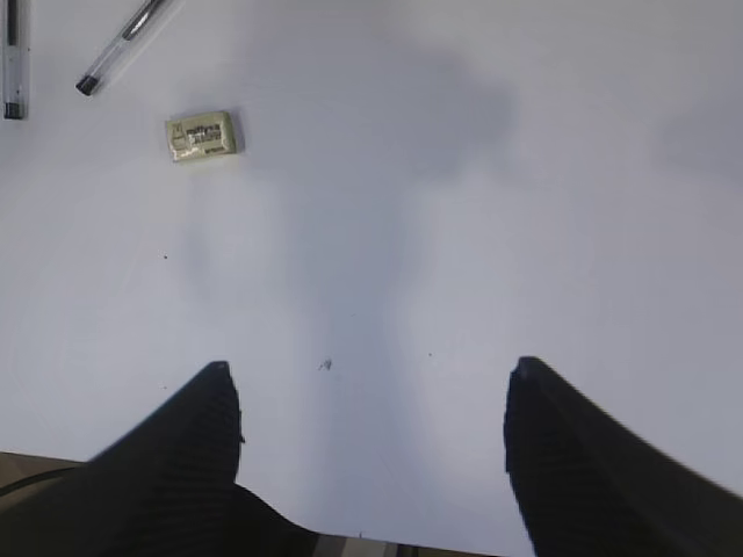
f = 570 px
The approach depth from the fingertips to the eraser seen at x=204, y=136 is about 19.7 centimeters.
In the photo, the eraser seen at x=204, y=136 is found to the left of the gripper.
